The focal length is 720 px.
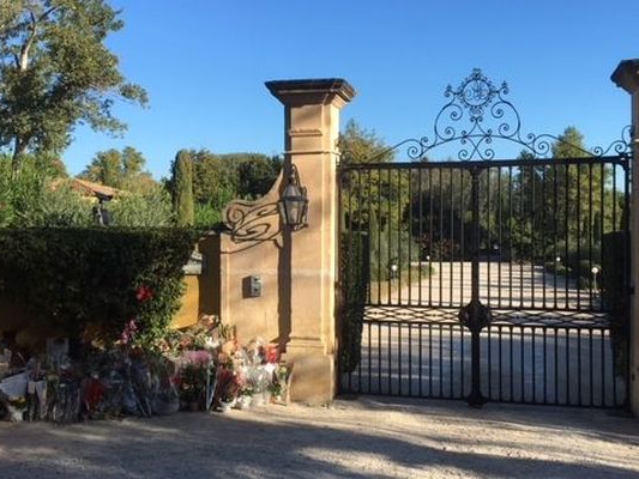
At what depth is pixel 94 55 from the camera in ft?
80.2

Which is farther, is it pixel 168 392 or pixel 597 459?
pixel 168 392

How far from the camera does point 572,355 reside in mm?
11432

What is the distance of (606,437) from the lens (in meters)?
6.28

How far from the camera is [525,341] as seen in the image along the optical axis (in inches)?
524

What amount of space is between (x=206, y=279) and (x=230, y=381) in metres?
1.35

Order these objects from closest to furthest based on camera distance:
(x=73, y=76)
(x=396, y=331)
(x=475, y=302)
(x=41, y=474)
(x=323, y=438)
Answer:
1. (x=41, y=474)
2. (x=323, y=438)
3. (x=475, y=302)
4. (x=396, y=331)
5. (x=73, y=76)

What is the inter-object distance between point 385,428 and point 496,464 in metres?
1.34

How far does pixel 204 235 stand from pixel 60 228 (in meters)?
1.49

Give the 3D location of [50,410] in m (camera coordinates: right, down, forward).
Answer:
(-2.52, 1.60, 6.75)

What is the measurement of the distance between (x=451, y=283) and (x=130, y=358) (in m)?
3.50

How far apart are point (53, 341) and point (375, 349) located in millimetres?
5716

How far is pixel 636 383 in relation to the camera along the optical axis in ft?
22.6

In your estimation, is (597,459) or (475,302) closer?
(597,459)

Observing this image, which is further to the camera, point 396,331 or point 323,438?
point 396,331

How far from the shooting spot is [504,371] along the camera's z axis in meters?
9.67

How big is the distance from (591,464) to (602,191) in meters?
2.70

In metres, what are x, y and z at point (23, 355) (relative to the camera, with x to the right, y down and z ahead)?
(-3.09, 1.21, 7.49)

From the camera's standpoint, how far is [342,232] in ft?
25.9

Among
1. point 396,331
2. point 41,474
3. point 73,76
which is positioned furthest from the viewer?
point 73,76

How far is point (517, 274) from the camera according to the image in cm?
3335

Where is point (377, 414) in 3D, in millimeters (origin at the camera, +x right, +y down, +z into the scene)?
(563, 1720, 7087)

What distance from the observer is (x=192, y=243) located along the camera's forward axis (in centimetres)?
756
